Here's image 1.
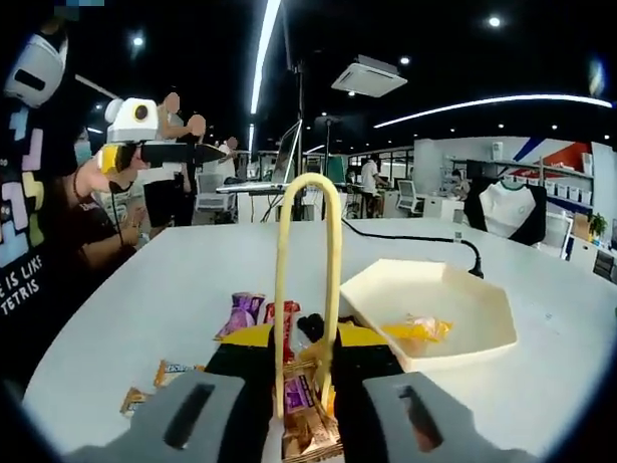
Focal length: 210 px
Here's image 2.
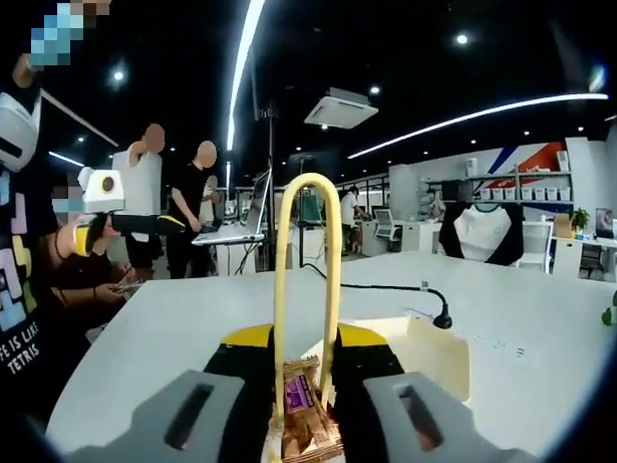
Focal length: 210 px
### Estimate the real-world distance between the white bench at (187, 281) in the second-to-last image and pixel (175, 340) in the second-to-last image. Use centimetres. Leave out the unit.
12.9

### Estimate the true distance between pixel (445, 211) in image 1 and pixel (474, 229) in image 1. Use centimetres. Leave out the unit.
251.1

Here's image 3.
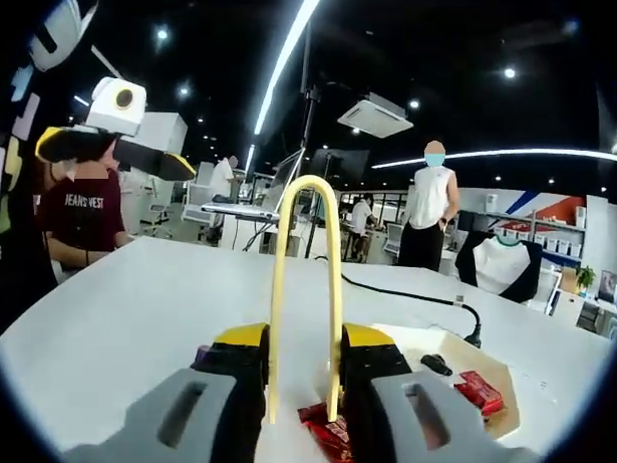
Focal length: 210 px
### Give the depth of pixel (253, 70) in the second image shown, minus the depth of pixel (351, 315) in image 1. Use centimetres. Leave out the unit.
37.4

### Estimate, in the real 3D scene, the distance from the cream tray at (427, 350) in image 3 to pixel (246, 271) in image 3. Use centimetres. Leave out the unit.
37.5

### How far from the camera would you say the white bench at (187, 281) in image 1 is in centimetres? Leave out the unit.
26.1

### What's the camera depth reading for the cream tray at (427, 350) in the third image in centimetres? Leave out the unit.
21.3

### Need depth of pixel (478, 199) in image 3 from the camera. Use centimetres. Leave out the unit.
385.3

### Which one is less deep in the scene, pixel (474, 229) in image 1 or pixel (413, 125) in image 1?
pixel (474, 229) in image 1

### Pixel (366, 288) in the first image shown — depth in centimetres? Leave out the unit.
24.5

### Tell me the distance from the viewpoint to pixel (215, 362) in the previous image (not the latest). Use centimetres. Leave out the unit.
6.4

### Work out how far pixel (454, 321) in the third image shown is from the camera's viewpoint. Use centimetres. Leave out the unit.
32.5

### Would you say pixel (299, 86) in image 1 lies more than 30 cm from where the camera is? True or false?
true

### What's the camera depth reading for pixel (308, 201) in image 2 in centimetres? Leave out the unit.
197.2

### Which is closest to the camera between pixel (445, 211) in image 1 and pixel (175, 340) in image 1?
pixel (175, 340) in image 1

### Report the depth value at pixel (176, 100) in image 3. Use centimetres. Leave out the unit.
330.3

